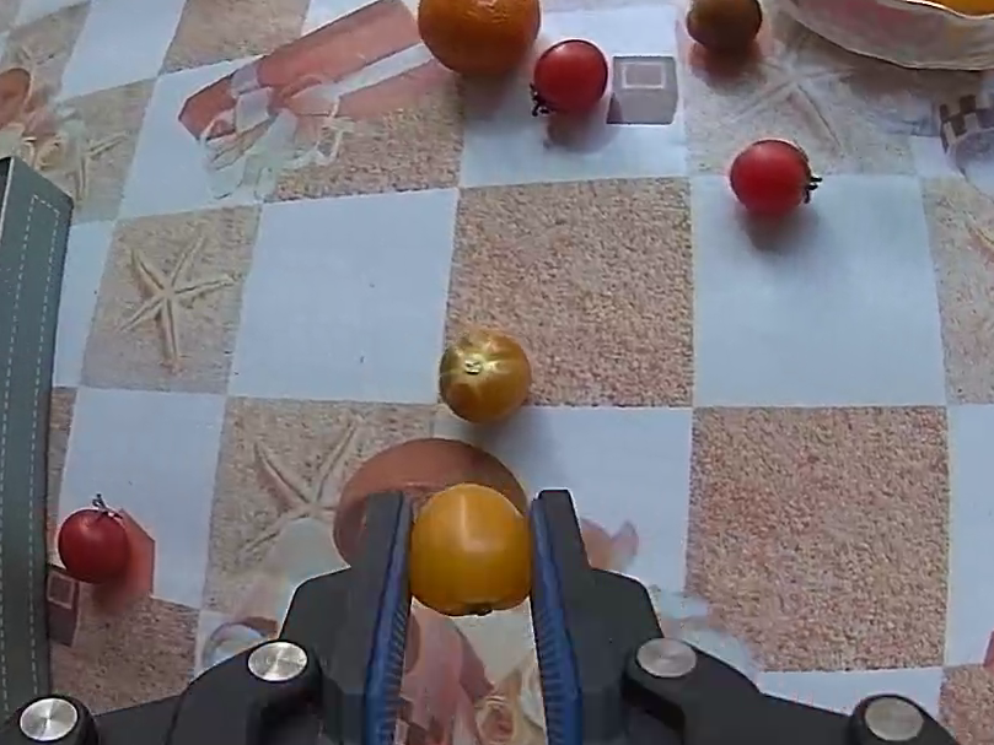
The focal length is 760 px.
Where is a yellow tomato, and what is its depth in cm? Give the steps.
Position in the image: (467, 539)
Edge pixels: (469, 484), (469, 613)
Size in the image = 613 - 484 = 129 px
Physical size ≈ 2.1 cm
Distance from the camera = focal length · physical size / size in the image = 760 · 2.1 / 129 = 12.4 cm
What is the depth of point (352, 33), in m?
0.249
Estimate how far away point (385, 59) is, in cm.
24.0
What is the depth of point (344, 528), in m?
0.193
